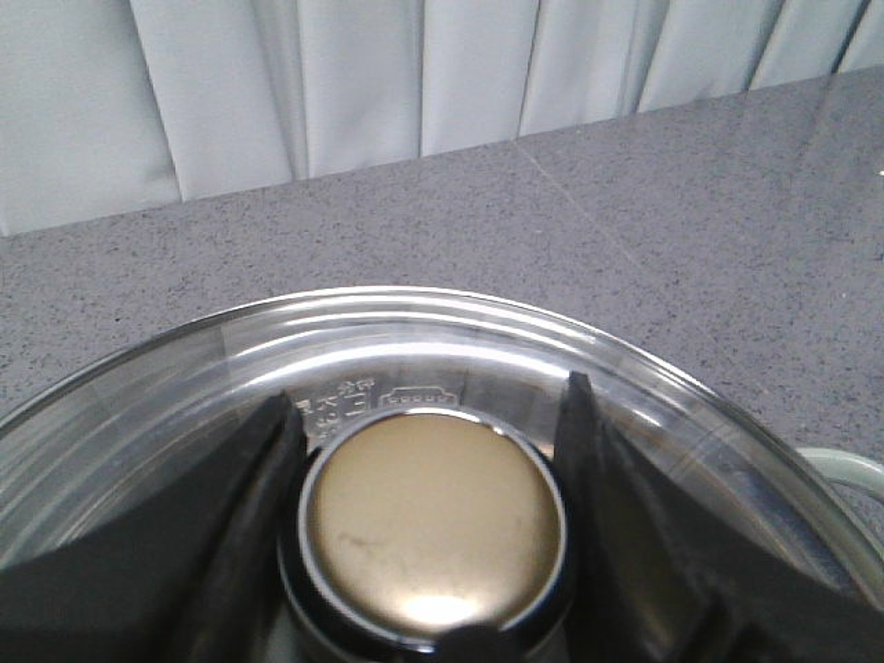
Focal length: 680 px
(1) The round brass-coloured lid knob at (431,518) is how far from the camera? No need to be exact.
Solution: Depth: 10 cm.
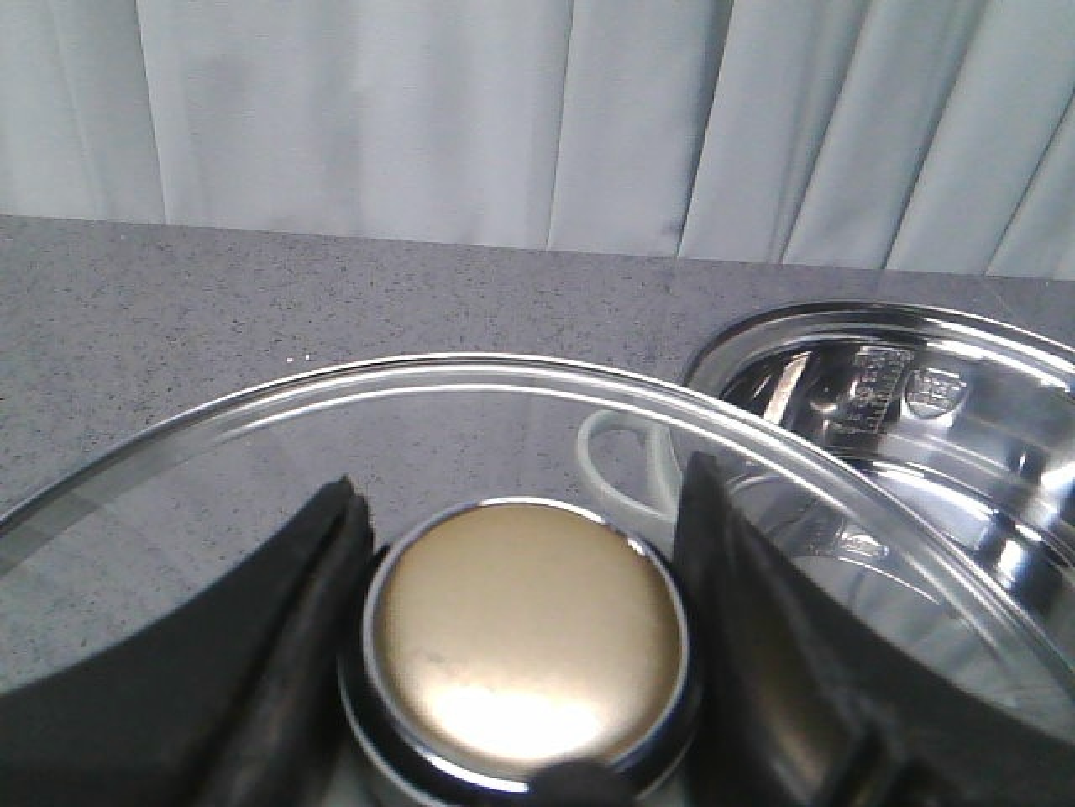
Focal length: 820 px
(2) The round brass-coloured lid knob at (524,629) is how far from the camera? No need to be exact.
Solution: Depth: 10 cm.
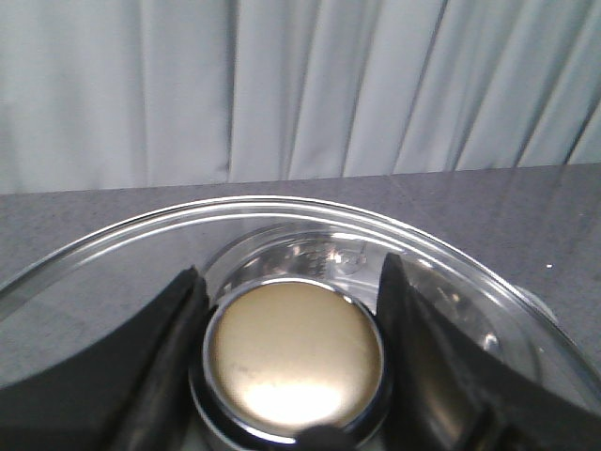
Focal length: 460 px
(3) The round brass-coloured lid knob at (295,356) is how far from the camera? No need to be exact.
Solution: Depth: 10 cm.
